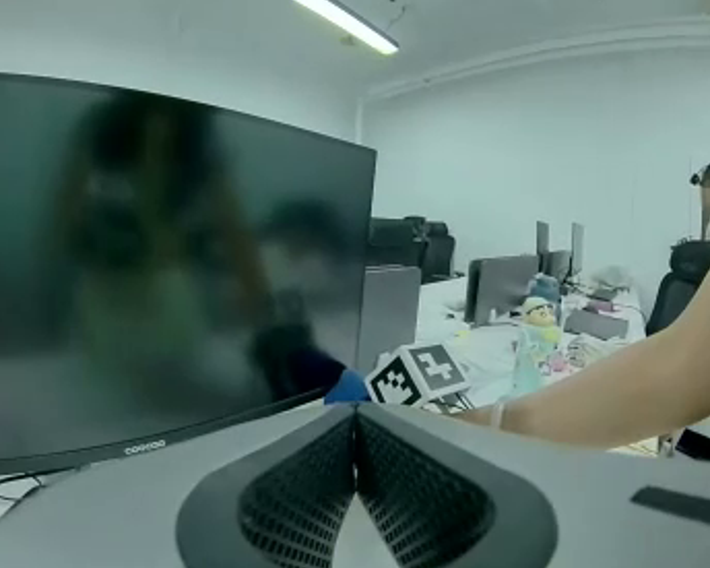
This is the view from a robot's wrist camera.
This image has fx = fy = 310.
hey which is further back, pixel 393,139 or the monitor at 87,257
Pixel 393,139.

Please tell me the depth of pixel 362,366 as seen from the camera. (in metres)
Around 0.68 m.

How much extra depth does pixel 490,321 have over pixel 331,224 in metres?
Around 0.74 m.

What depth does the camera see pixel 438,193 at in metres?
Around 3.32 m.

I'd like the distance from the camera to pixel 597,145. (in metres)
Around 2.21 m.

how far pixel 393,139 from pixel 331,224
(in metres)
Around 3.68 m.

